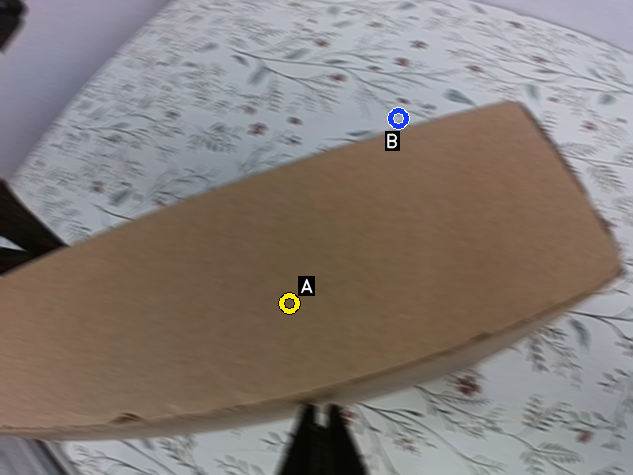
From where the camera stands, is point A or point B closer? Going with point A.
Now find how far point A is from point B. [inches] Looks like 11.7 in.
